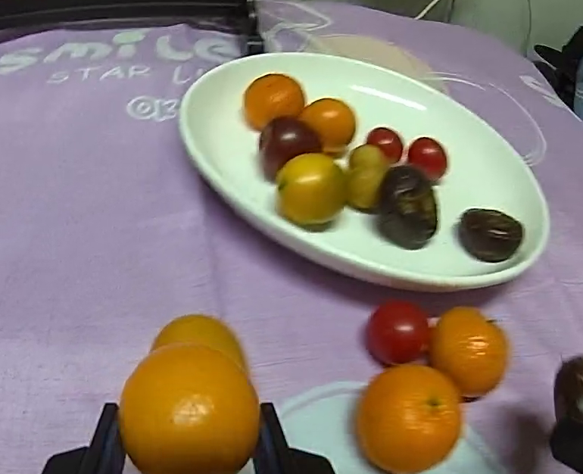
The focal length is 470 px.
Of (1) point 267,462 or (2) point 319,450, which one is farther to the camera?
(2) point 319,450

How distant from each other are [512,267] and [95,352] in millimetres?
211

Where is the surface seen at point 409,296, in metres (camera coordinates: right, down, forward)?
(0.065, 0.030, 0.246)

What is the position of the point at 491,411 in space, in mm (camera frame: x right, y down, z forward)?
(104, 81, 205)

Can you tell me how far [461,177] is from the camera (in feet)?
1.108

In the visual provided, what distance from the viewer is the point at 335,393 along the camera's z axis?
19.6cm

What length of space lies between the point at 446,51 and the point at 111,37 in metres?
0.383

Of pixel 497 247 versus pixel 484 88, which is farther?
pixel 484 88

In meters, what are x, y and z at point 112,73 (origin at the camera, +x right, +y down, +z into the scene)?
(-0.140, -0.140, 0.349)

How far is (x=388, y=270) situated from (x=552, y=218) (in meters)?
0.215

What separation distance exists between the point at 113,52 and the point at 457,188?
0.314 metres

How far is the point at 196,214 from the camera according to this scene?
252mm

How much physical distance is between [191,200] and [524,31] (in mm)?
1337

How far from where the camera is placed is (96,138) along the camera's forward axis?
0.289 m

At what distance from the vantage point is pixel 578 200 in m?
0.364

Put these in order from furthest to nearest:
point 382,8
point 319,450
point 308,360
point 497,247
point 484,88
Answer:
point 382,8 > point 484,88 > point 497,247 > point 308,360 > point 319,450

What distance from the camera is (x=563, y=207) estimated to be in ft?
1.147

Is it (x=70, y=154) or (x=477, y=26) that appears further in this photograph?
(x=477, y=26)

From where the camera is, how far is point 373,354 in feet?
0.704

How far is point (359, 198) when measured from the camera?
0.271 m

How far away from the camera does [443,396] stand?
167 mm

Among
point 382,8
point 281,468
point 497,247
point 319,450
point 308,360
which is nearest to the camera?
point 281,468

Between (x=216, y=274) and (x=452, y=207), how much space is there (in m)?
0.173
